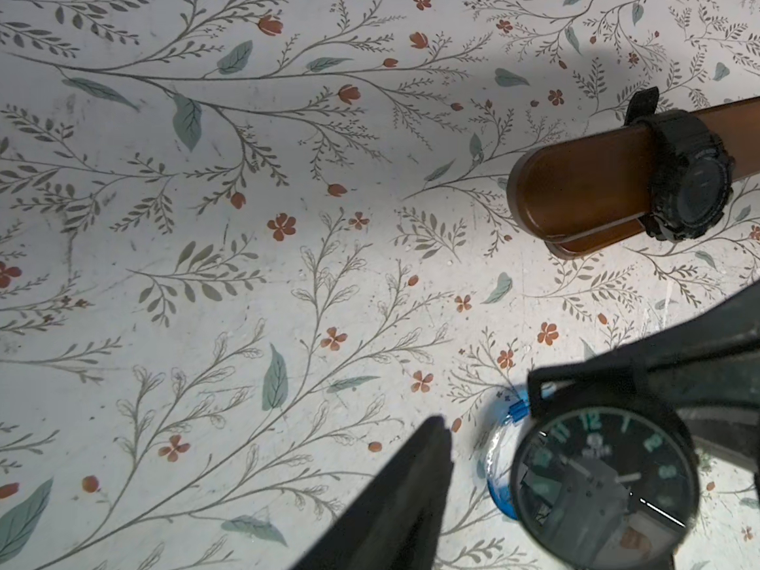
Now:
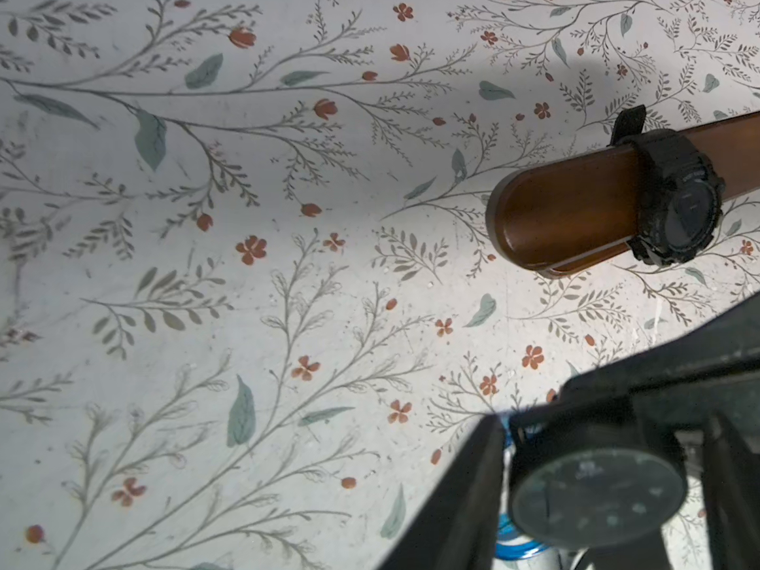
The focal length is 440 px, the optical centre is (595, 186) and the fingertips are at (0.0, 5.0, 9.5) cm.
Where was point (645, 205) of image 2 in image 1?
[658, 182]
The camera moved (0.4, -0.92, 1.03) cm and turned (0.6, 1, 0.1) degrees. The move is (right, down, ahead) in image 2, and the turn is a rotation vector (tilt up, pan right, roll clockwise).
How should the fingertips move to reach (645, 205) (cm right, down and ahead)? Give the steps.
In image 1: (658, 182)
Lens distortion: small
With the camera's turn undone = (658, 182) rotated by (-0.6, -1, -0.1) degrees = (650, 187)
Parallax in y = 187 - 205 = -18 px
Pixels from centre = 187 - 186 = 1 px
Depth = (focal length × move down - pixels from centre × move ahead) / parallax = (440 × (-0.92) - 1 × 1.03) / (-18) = (-404.8 - 1.03) / (-18) = -405.83 / (-18) = 22.5 cm
Right of the camera = (x - centre x) × depth / focal length = (645 - 595) × 22.5 / 440 = 2.6 cm
Down from the camera = (y - centre y) × depth / focal length = (205 - 186) × 22.5 / 440 = 1.0 cm
From the fingertips = (right, down, depth) - fingertips = (2.6, 1.0, 22.5) - (0.0, 5.0, 9.5) = (2.6, -4.0, 13.0) cm
If I closed now, would that point be between the fingertips? no
